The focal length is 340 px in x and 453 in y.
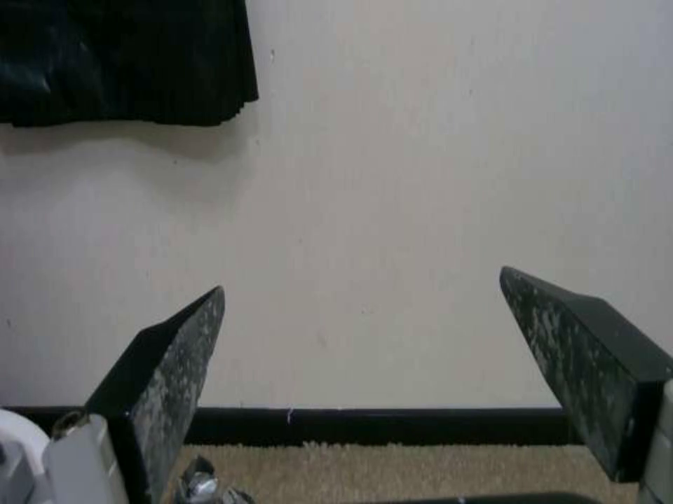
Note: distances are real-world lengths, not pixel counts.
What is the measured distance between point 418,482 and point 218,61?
0.50 metres

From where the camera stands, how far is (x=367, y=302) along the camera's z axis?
49.0 centimetres

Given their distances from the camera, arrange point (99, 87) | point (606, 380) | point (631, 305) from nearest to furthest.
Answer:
point (606, 380), point (99, 87), point (631, 305)

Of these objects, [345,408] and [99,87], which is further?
[345,408]

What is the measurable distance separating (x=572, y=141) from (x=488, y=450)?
372mm

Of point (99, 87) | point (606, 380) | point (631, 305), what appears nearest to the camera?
point (606, 380)

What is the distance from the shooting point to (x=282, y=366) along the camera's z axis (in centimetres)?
52.2

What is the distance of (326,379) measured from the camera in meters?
0.53

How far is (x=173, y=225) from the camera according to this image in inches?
17.72

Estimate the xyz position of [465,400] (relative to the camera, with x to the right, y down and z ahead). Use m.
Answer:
(0.203, 0.175, 0.545)

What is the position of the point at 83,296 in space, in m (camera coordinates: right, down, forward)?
(-0.364, 0.044, 0.480)

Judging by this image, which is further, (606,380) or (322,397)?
(322,397)

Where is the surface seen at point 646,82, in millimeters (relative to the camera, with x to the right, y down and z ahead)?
(371, -157, 409)

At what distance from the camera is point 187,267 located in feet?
1.54

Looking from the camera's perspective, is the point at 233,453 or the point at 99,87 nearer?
the point at 99,87

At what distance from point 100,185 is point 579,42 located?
599 mm

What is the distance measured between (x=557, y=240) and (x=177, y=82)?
49.7 cm

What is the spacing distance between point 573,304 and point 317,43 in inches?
14.33

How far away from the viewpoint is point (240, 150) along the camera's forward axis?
1.383ft

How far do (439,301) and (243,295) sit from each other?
279 millimetres

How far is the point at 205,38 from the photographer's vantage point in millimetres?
334

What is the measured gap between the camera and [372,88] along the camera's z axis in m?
0.40

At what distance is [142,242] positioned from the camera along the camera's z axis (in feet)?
1.50
